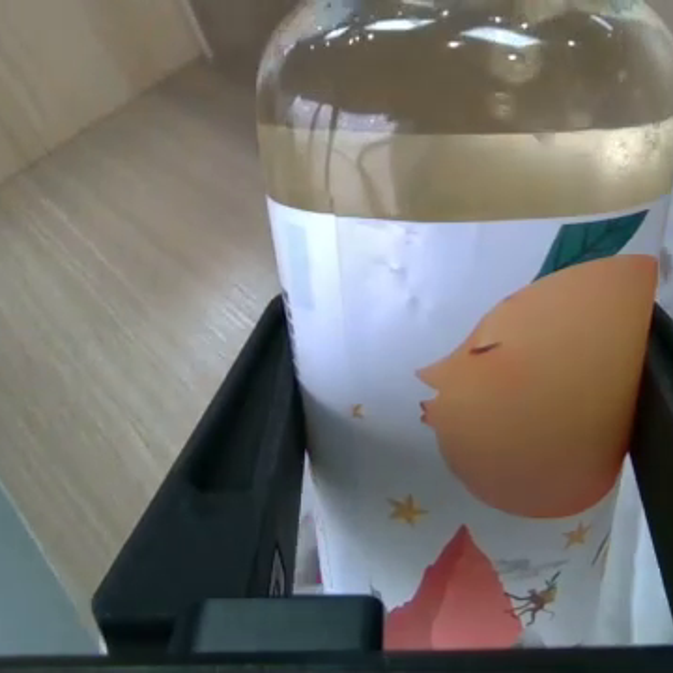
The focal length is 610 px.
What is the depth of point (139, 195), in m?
0.476
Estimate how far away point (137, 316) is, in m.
0.397
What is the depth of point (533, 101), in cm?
7.1
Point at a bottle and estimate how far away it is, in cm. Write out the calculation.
Position in the image: (473, 374)
Edge pixels: (292, 324), (647, 324)
Size in the image = 647 - 292 = 355 px
True size ≈ 5.3 cm
Distance from the camera = focal length · true size / size in the image = 610 · 5.3 / 355 = 9.1 cm
